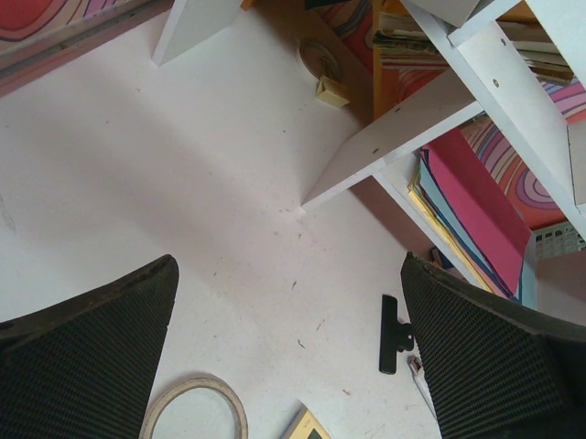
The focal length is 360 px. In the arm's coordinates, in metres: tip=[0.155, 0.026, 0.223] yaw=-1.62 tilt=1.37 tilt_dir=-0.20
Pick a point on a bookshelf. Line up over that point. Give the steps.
Bookshelf: pixel (489, 80)
Spot straight below the gripper: (147, 327)
Error right in the picture ≈ 0.170 m
Error up in the picture ≈ 0.176 m
Picture right, in the arm's axes = (cos(yaw), sin(yaw)) = (cos(-1.62), sin(-1.62)) = (-0.049, -0.999)
Picture up, in the arm's axes = (-sin(yaw), cos(yaw)) = (0.999, -0.049)
Move = error right × picture right + error up × picture up = 0.170 × (-0.049, -0.999) + 0.176 × (0.999, -0.049) = (0.167, -0.178) m
Goal = tip + move = (0.155, 0.026) + (0.167, -0.178) = (0.322, -0.152) m
Length of the move = √(0.167² + (-0.178)²) = 0.244 m
Already lined up (within 0.02 m)? 0.244 ≥ 0.02, so no
